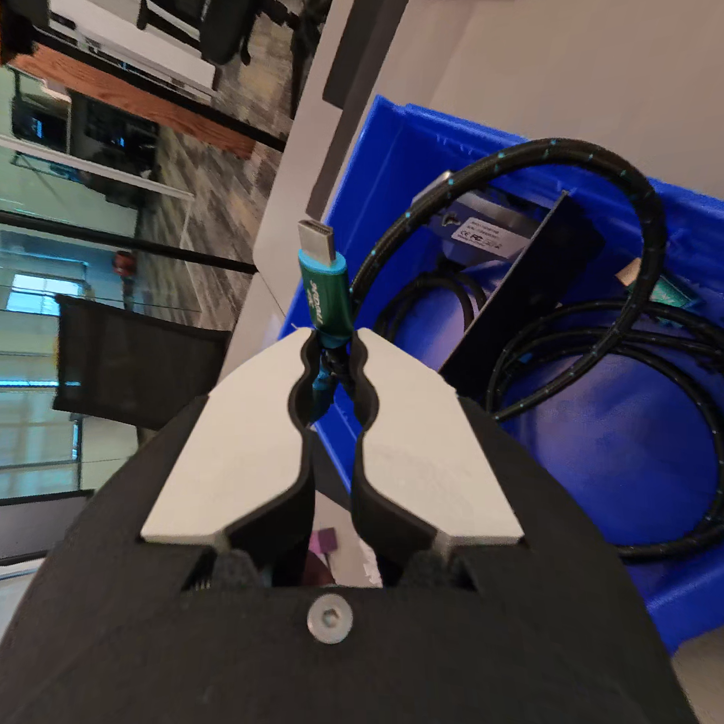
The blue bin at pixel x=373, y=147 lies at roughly 26.3 centimeters from the camera.
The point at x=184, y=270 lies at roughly 381.9 centimeters from the camera.
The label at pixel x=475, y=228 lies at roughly 22.3 centimeters from the camera.
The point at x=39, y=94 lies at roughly 450.6 centimeters from the camera.
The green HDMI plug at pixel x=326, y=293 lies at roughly 11.1 centimeters from the camera.
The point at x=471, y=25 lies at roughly 31.7 centimeters from the camera.
